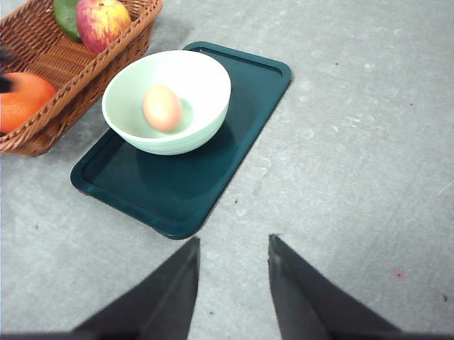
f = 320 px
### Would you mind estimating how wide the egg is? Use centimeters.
4.9 centimetres

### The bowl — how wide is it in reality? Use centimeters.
12.9 centimetres

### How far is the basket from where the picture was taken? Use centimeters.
36.8 centimetres

